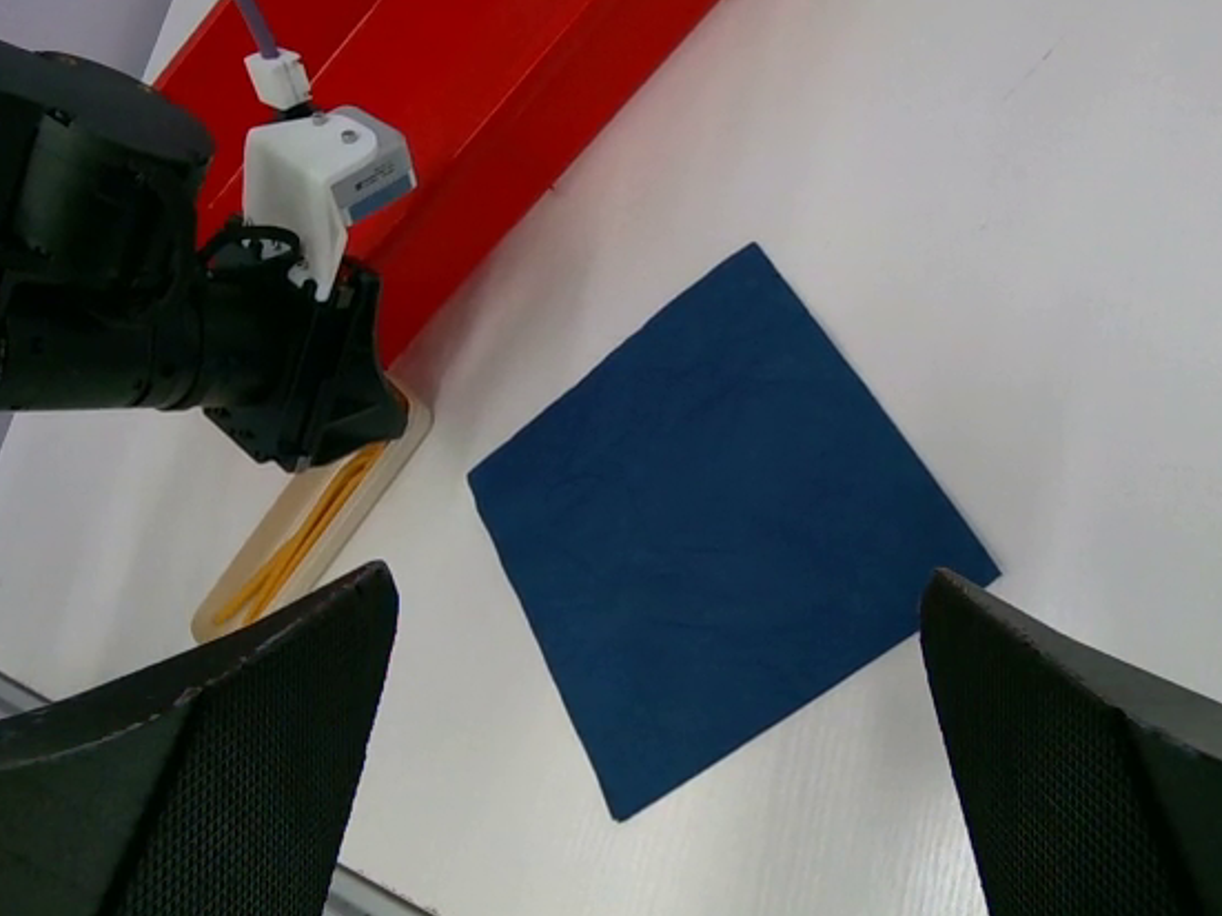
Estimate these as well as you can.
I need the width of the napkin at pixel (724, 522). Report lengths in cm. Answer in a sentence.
To fit around the napkin at pixel (724, 522), the fingers should spread 19.8 centimetres.
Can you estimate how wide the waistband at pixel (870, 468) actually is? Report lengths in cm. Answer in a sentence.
I'd need a view that shows the waistband, and this one doesn't.
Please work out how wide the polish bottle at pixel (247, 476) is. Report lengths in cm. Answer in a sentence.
I can't see the polish bottle here.
